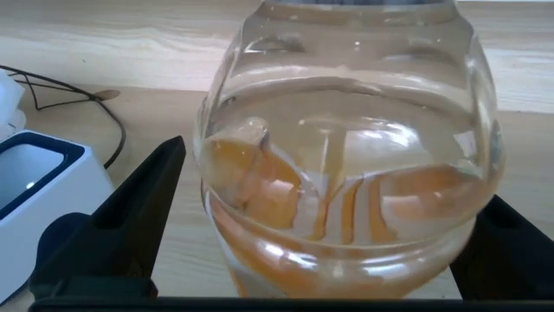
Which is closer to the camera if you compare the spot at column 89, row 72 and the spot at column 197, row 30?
the spot at column 197, row 30
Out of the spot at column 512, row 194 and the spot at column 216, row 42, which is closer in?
the spot at column 512, row 194
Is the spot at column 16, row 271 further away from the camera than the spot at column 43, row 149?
no
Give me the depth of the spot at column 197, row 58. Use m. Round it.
0.45 m
